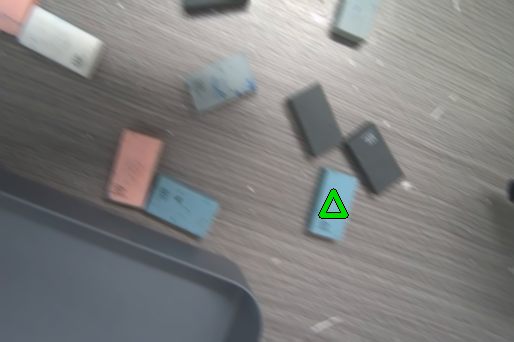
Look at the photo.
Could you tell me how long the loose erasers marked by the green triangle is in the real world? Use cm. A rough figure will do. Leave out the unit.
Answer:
4
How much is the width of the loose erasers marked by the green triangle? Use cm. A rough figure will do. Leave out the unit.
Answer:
3
